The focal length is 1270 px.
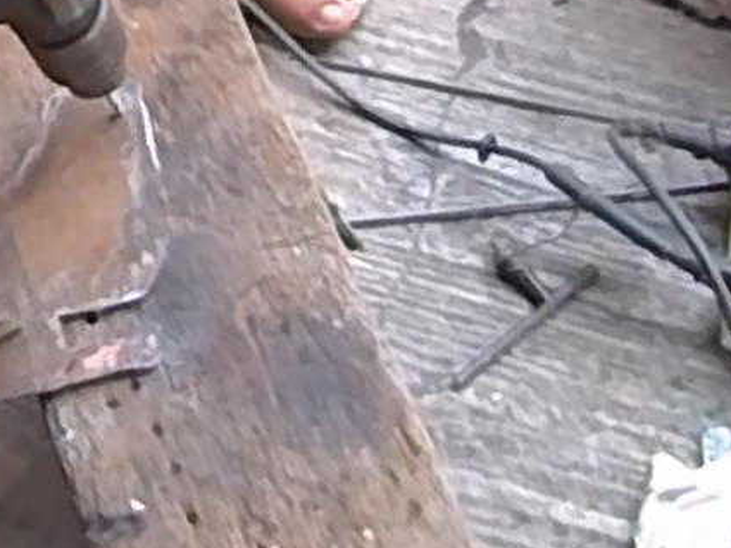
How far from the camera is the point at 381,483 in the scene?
55.1 cm

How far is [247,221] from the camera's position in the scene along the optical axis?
594 mm

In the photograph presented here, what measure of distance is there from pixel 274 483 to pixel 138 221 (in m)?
0.137

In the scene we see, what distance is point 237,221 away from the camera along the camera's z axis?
0.594m

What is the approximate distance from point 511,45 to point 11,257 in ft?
1.216

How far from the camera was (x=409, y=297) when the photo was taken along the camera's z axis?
750mm

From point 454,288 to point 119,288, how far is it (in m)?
0.236

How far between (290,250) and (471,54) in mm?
282

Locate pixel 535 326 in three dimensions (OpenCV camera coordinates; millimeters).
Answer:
(97, 29, 740)

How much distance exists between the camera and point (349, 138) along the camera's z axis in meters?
0.786

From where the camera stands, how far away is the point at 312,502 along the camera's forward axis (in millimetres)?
549

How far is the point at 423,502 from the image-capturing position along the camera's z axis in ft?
1.794

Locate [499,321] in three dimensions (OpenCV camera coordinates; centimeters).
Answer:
(7.7, 2.7, 74.2)

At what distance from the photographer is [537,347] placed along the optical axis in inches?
29.03

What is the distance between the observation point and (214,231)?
0.593 metres

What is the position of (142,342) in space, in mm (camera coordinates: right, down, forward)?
(-101, 30, 575)
